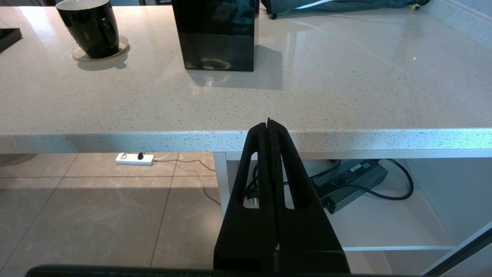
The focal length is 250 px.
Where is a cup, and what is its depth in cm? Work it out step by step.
Pixel: (92, 27)
Endpoints: (71, 35), (115, 17)
Size in pixels = sqrt((115 - 71)^2 + (35 - 17)^2) = 48 px
True size: about 8.6 cm
Depth = focal length * true size / size in pixels = 250 * 8.6 / 48 = 44.8 cm
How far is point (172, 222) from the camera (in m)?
1.02
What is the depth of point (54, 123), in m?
0.35
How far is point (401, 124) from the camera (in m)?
0.34
